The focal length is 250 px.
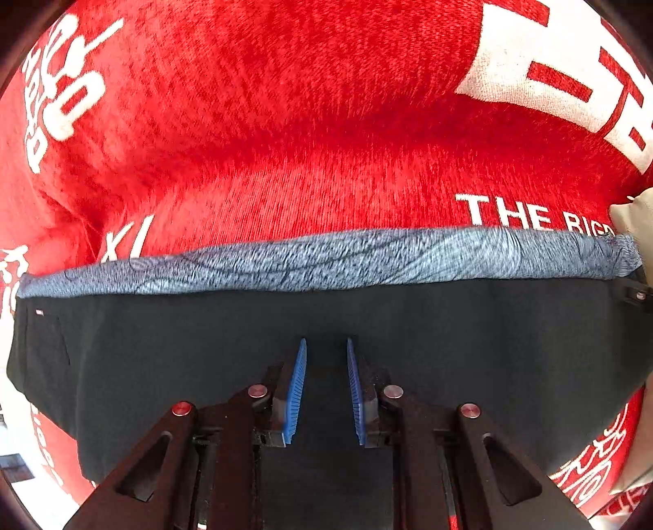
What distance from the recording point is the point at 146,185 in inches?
6.50

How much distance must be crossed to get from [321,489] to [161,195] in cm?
24.8

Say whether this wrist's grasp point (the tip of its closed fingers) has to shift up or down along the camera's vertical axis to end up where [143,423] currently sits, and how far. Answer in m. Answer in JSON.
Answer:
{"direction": "down", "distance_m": 0.064}

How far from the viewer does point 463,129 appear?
133 mm

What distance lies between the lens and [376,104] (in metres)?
0.117

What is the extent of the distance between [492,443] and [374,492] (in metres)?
0.075

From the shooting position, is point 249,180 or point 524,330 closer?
point 524,330

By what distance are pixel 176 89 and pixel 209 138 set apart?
0.045 meters

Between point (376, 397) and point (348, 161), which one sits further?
point (348, 161)

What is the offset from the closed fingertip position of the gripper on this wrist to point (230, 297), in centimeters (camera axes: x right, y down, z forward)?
(-5.8, -2.3, 1.2)

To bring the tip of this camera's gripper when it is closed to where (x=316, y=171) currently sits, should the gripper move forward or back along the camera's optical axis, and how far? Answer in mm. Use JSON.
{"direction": "forward", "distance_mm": 36}

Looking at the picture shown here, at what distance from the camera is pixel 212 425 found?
0.064 meters

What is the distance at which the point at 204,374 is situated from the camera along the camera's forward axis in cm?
12.5

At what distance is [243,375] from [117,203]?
21.9cm

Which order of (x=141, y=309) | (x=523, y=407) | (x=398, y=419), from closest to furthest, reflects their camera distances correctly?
1. (x=398, y=419)
2. (x=523, y=407)
3. (x=141, y=309)

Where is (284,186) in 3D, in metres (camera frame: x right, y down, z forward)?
(-0.031, -0.065, 0.167)

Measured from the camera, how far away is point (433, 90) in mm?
102

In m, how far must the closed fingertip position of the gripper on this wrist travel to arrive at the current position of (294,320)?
0.022

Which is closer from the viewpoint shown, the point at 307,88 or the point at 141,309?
the point at 307,88

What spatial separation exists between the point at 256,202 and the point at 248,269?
2.46 inches

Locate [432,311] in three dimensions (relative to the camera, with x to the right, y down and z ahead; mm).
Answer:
(55, 18, 125)

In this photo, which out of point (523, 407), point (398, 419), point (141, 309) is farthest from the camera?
point (141, 309)

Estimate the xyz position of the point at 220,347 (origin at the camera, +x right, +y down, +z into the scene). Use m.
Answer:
(-0.062, 0.039, 0.131)

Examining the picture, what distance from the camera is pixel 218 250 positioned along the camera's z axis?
0.424 feet

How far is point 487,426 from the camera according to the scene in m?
0.055

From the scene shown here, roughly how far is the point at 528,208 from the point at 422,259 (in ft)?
0.392

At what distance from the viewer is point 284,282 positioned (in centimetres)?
13.1
